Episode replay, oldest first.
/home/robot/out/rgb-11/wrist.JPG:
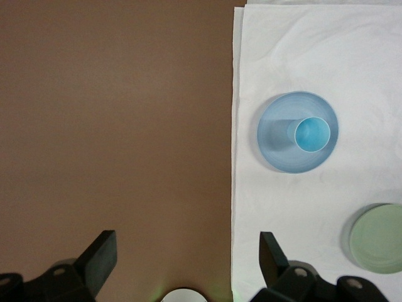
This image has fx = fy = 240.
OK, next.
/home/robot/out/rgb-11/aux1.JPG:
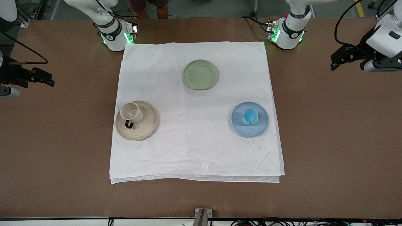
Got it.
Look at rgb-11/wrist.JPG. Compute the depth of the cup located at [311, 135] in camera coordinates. 22.2 inches
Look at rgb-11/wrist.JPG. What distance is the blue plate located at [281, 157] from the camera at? 23.8 inches
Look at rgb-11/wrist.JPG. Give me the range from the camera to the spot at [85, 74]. 23.3 inches
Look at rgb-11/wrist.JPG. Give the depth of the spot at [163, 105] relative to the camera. 23.7 inches
